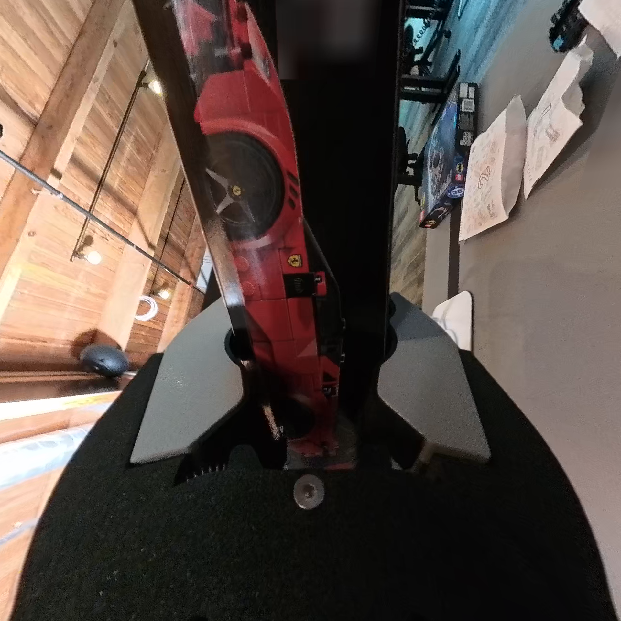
Tell me the distance from the viewpoint to pixel (27,496).
Answer: 238.1 centimeters.
Please determine whether pixel (497,154) is closer to the camera than pixel (150,392). Write 1 for yes and 0 for no.
Answer: 0
How far is pixel (400,214) from where the picture was taken?
Answer: 389.8 centimeters.
What distance is there between pixel (400,214) and pixel (27,496)?
Answer: 525.3 centimeters.
Measure pixel (187,207) to pixel (150,392), straight line.
Answer: 511.8 centimeters.
